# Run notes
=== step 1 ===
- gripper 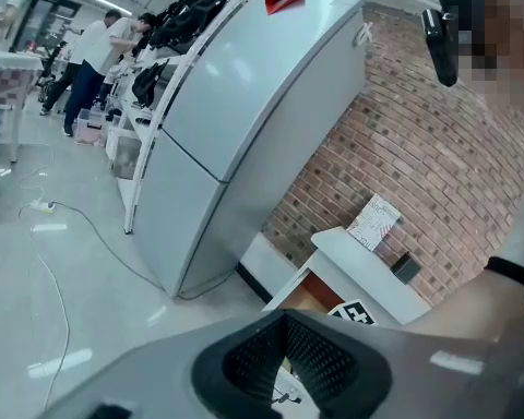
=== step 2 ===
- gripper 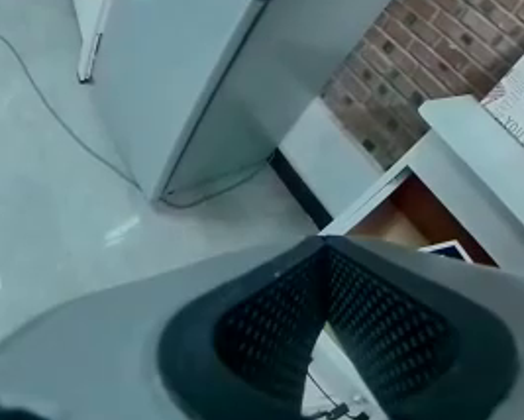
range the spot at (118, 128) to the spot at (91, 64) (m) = 0.288
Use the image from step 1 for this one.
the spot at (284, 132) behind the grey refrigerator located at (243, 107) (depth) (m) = 0.117
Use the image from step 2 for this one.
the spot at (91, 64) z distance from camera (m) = 0.902
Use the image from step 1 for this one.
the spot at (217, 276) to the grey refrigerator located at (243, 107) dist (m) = 0.958
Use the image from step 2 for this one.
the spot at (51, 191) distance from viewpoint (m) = 0.786
